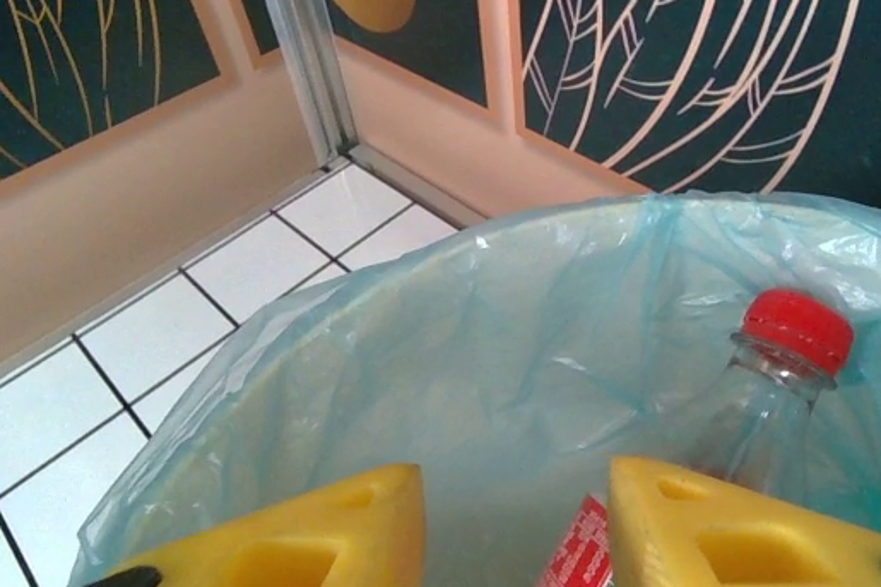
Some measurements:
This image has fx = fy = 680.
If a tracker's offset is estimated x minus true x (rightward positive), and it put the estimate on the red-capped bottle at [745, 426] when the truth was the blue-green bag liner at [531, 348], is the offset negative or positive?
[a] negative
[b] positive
b
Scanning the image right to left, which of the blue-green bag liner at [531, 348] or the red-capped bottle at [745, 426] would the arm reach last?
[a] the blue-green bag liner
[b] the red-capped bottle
a
